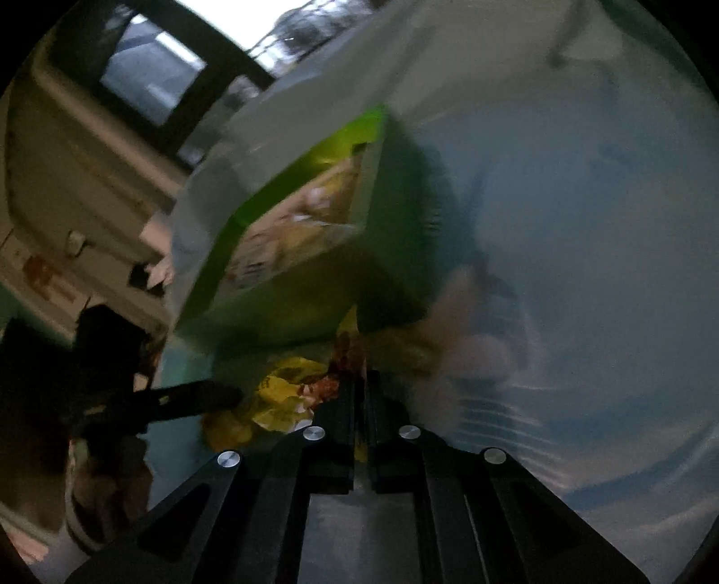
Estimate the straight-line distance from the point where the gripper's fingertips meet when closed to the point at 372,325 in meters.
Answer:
0.041

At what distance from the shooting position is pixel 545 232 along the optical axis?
0.120m

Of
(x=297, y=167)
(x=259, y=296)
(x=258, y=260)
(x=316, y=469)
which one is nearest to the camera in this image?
(x=316, y=469)

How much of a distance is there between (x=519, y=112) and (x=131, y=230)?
5.800ft

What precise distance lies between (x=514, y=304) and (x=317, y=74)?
43.9cm

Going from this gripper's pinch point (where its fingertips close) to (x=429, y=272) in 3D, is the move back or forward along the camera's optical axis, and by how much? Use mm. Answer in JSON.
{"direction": "forward", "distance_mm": 32}

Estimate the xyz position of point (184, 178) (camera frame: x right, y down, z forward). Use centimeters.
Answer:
(-90.4, -67.8, 113.5)

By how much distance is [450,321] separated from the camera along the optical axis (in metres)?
0.135

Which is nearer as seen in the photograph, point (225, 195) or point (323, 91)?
point (323, 91)

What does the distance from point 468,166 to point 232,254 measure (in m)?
0.311

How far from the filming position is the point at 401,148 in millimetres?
194

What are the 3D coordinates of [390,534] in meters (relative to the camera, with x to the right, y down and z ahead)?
(0.015, 0.101, 0.093)

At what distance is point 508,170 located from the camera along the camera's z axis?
0.157m

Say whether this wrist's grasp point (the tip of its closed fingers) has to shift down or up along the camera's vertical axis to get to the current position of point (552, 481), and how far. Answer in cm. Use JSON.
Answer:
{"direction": "down", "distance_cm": 2.8}

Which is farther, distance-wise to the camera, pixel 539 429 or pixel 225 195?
pixel 225 195

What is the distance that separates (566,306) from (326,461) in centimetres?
11.5

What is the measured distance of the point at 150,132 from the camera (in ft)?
2.927

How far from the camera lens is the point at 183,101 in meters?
0.796

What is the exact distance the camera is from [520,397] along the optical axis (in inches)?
3.76

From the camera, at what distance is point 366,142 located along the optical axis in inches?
9.80

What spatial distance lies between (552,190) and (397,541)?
20.5cm

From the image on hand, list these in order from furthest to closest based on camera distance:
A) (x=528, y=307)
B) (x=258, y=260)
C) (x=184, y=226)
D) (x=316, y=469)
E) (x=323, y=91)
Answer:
(x=184, y=226) > (x=323, y=91) > (x=258, y=260) > (x=528, y=307) > (x=316, y=469)

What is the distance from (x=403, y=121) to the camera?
1.027 ft

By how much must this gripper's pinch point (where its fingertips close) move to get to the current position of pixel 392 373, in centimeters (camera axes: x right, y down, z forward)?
(1.7, -0.2, 1.2)

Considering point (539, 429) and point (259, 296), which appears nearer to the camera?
point (539, 429)

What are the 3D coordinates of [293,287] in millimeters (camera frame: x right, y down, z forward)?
(-32, -10, 138)

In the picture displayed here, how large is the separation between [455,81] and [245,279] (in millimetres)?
361
